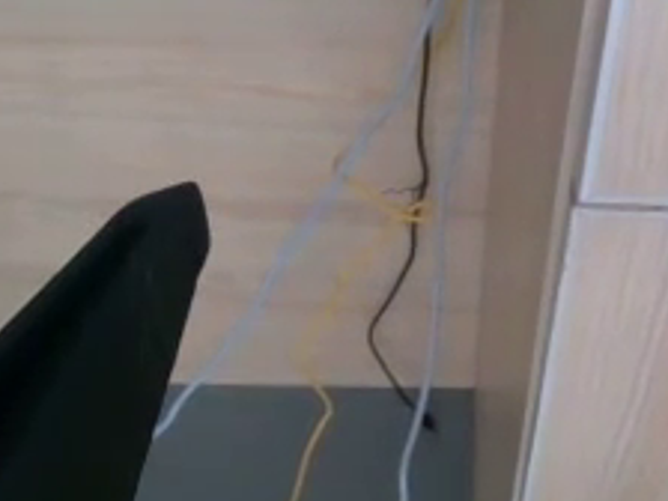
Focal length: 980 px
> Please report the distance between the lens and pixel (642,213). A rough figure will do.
36cm.
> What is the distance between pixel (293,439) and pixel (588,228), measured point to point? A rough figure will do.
86cm.
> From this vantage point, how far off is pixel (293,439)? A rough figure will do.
118cm.
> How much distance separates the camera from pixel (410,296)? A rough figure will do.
110cm.
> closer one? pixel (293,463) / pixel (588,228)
Pixel (588,228).
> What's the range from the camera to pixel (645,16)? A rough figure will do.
29cm.
